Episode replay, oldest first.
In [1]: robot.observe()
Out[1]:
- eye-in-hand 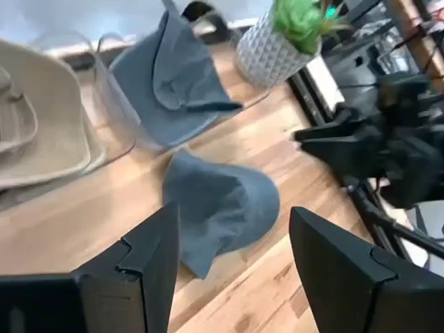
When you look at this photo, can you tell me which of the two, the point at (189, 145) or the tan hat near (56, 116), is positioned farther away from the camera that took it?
the point at (189, 145)

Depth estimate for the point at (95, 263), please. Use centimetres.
6.2 cm

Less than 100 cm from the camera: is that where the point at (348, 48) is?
no

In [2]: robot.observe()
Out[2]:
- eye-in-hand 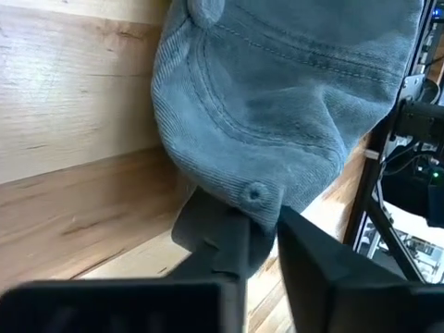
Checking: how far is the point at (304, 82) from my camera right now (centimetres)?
12.9 cm

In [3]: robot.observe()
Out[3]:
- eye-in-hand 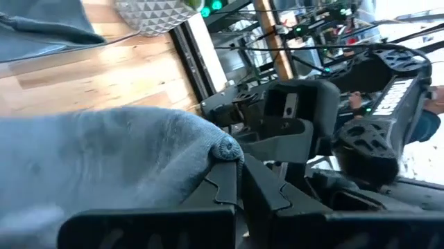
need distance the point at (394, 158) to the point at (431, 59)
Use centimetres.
25.4 cm

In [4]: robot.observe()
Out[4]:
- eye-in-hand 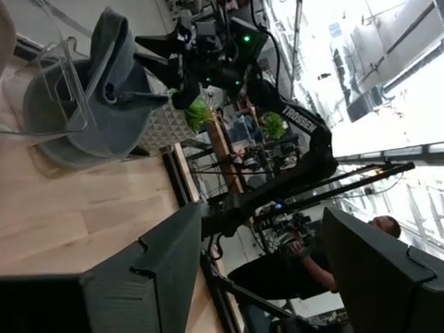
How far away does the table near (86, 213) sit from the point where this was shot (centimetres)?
47.9 cm

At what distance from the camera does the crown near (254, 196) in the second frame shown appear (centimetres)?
9.5 cm

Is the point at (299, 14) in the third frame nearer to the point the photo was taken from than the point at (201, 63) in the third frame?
no

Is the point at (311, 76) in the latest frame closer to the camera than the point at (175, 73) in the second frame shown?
no

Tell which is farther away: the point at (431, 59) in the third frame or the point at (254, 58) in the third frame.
the point at (254, 58) in the third frame

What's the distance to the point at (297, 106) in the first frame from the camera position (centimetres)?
74.8 cm

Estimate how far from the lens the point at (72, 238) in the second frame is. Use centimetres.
10.8 cm

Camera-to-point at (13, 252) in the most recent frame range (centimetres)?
34.3 cm

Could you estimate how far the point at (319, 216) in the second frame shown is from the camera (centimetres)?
37.2 cm

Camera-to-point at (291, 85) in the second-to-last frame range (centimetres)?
17.8 cm

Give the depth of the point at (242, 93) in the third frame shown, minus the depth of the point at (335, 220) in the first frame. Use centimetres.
-13.0 cm

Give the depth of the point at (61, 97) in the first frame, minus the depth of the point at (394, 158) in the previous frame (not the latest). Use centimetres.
17.5 cm

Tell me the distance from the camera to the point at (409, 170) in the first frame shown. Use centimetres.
28.4 cm

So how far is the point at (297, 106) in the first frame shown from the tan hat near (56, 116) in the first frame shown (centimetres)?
54.9 cm

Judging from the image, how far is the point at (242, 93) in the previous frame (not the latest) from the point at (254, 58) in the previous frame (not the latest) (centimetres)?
222.6 cm

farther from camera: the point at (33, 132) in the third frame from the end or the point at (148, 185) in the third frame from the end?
the point at (148, 185) in the third frame from the end

